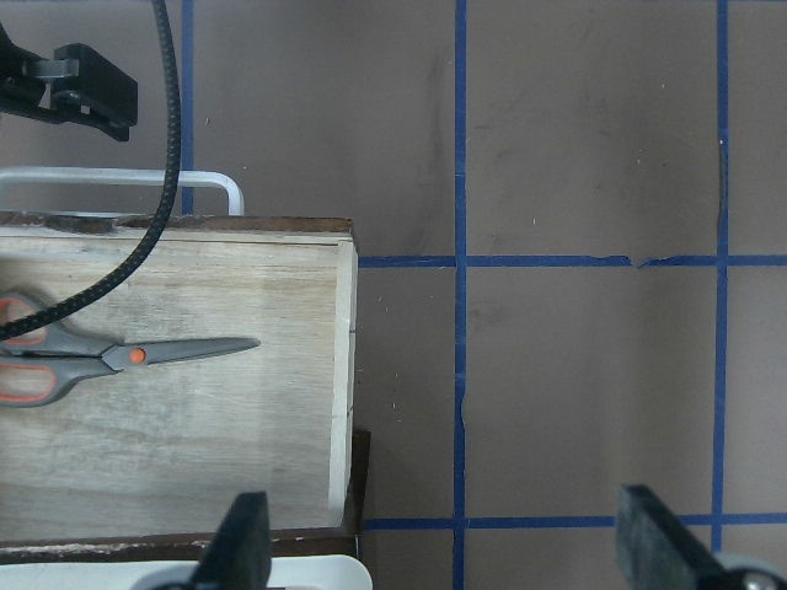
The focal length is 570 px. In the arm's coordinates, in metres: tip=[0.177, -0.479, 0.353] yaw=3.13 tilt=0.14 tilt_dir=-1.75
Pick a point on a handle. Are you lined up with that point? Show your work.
Handle: pixel (31, 381)
Going straight down, the gripper lands at: (404, 376)
Gap right in the image: about -0.258 m
Gap up in the image: about 0.013 m
Image right, in the arm's axes = (cos(yaw), sin(yaw)) = (cos(3.13), sin(3.13)) = (-1.000, 0.012)
Image up, in the arm's axes = (-sin(yaw), cos(yaw)) = (-0.012, -1.000)
Move = gap right * image right + gap up * image up = -0.258 * (-1.000, 0.012) + 0.013 * (-0.012, -1.000) = (0.258, -0.016) m
Goal = tip + move = (0.177, -0.479) + (0.258, -0.016) = (0.435, -0.495) m
Length of the move = sqrt(0.258^2 + (-0.016)^2) = 0.258 m
Lined up (within 0.02 m)? 0.258 >= 0.02, so no
